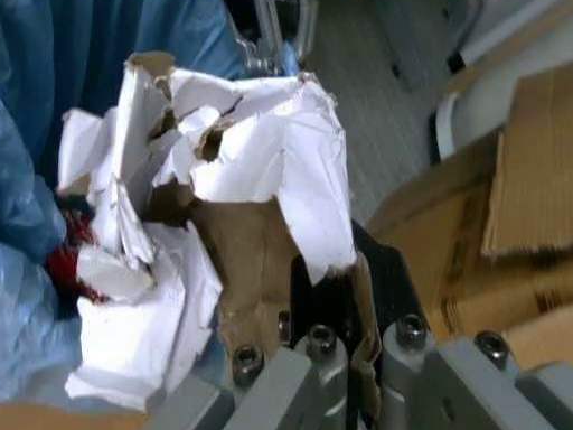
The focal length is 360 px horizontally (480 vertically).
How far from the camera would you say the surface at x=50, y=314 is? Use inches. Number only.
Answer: 7.2
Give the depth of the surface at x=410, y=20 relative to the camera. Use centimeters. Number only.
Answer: 136.1
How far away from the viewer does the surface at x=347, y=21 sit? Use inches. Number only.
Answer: 42.4
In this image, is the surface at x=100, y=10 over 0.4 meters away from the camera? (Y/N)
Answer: N
